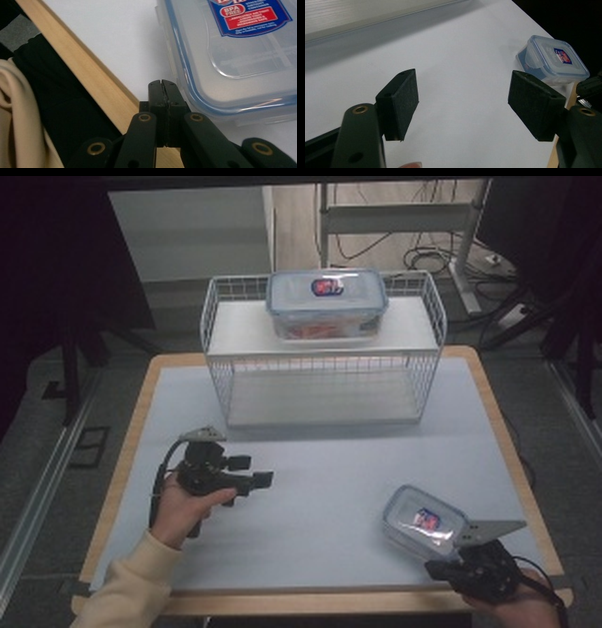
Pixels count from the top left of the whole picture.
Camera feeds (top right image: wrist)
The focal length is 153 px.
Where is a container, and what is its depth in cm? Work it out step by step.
Position in the image: (553, 59)
Opposite edges: (525, 45), (584, 79)
Apparent size = sqrt((584 - 525)^2 + (79 - 45)^2) = 68 px
Actual size ≈ 12.2 cm
Depth = focal length * actual size / apparent size = 153 * 12.2 / 68 = 27.4 cm
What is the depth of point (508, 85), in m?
0.270
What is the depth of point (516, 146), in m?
0.212
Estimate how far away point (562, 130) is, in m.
0.069
